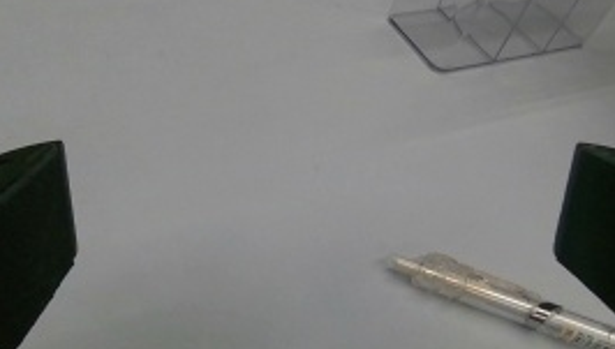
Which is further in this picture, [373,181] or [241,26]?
[241,26]

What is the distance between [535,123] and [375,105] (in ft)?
0.30

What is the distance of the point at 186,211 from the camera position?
205 millimetres

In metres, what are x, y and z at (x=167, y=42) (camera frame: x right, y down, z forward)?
(-0.077, -0.073, 0.271)

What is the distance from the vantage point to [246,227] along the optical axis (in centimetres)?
20.5

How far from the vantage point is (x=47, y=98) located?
229mm

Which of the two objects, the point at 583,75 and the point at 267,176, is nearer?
the point at 267,176

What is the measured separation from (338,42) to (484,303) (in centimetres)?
16.8

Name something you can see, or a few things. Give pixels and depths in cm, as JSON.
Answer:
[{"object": "pen", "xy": [521, 313], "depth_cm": 20.3}]

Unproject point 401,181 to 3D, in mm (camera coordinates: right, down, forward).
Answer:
(43, 3, 238)

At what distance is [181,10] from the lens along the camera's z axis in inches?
11.46

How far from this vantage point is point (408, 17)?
318 millimetres

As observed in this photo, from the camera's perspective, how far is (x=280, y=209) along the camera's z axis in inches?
8.46

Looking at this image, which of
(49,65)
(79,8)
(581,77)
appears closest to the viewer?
(49,65)

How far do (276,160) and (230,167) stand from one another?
22 millimetres

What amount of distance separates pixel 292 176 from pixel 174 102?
70mm

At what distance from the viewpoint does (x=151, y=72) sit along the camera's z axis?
9.94 inches

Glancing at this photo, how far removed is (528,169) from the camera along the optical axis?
258 millimetres
